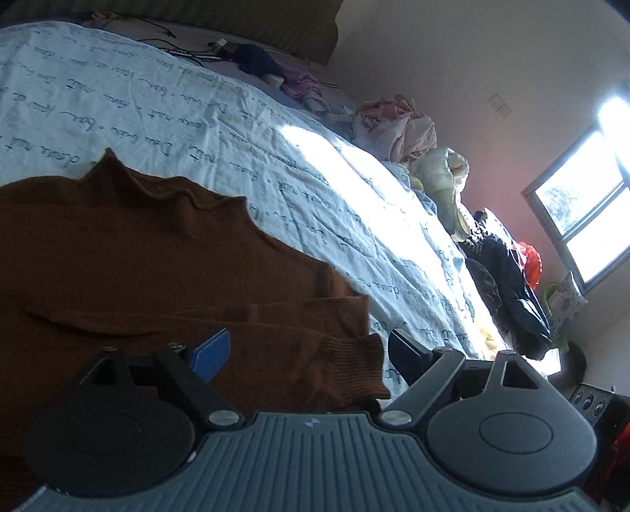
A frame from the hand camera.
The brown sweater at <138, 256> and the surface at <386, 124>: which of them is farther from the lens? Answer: The surface at <386, 124>
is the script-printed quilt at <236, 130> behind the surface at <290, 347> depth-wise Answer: Yes
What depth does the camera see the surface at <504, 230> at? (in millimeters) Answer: 1104 millimeters
